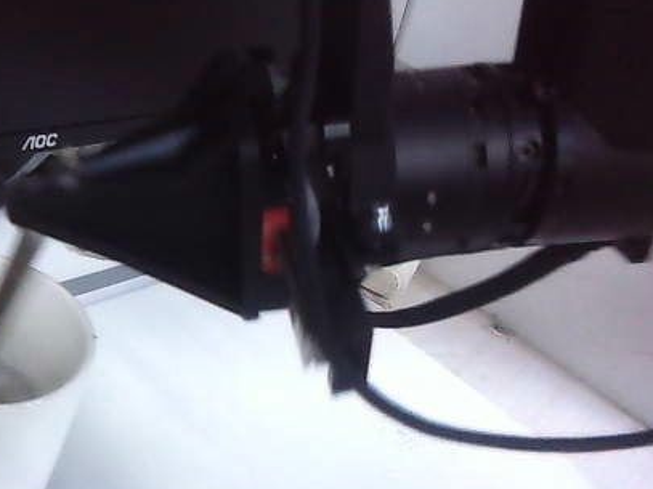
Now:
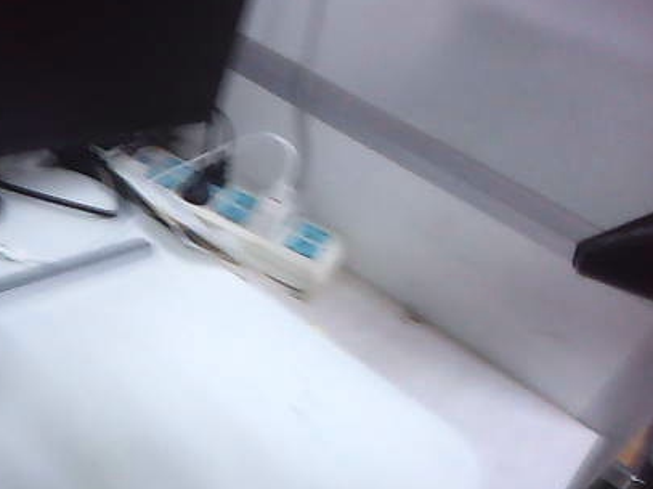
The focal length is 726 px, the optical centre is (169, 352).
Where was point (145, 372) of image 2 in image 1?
[239, 387]
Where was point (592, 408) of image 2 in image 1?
out of view
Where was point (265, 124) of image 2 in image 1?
hidden
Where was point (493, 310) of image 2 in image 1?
[592, 326]
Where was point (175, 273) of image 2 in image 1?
hidden
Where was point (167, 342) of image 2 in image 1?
[260, 353]
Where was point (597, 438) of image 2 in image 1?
out of view
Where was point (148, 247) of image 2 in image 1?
hidden
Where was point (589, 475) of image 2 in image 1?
out of view
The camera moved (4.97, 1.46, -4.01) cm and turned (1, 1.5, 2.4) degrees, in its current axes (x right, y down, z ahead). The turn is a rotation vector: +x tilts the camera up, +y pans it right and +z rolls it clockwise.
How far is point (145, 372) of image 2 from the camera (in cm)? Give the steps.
Same point in image 1: (239, 387)
Lens distortion: small
With the camera's turn undone = (239, 387) rotated by (-1, -1.5, -2.4) degrees = (222, 397)
Parallax in x = 222 - 145 = 77 px
Pixels from centre = 222 - 169 = 53 px
Depth = (focal length * move right - pixels from centre * move ahead) / parallax = (726 * 4.97 - 53 * (-4.01)) / 77 = (3608.22 - (-212.53)) / 77 = 3820.75 / 77 = 49.6 cm
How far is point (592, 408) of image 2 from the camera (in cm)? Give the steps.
Same point in image 1: out of view, so can't triangulate
Depth by eye ≈ 70.0 cm
